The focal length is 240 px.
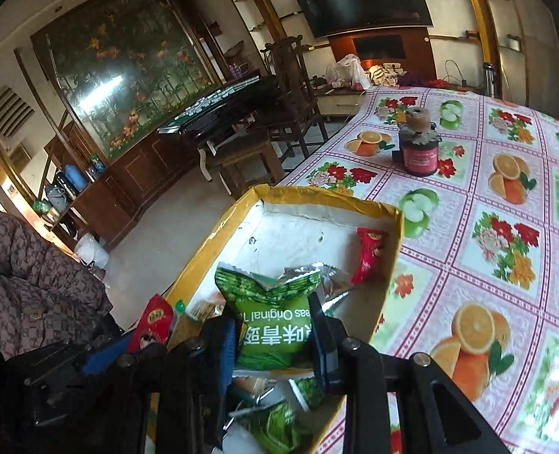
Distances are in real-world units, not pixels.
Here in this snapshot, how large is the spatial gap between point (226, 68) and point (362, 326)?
3492 millimetres

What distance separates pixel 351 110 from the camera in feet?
6.600

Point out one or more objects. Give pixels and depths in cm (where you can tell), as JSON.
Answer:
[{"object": "dark red jar", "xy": [418, 149], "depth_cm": 25.7}, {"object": "fruit-and-flower cloth", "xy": [489, 191]}, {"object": "green pea packet", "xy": [272, 319], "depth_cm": 9.3}]

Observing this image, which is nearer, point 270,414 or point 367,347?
point 367,347

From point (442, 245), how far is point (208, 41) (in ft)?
11.757

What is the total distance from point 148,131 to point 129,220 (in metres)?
1.081

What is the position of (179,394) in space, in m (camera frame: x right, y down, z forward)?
(-0.028, 0.047, 0.050)

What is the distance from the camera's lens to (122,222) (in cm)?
232.3

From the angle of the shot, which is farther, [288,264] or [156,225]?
[156,225]

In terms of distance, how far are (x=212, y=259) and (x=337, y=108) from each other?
7.510 feet

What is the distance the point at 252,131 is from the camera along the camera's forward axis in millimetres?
1530

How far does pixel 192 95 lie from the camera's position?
262.0cm

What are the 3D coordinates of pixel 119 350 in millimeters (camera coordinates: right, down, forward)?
(-110, 84, 121)

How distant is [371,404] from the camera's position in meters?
0.048

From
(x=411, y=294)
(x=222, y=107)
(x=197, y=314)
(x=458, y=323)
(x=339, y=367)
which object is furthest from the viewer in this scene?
(x=222, y=107)

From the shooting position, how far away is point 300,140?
1460 mm

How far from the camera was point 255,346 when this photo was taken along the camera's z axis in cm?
8.7

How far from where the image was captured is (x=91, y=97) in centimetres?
175.6
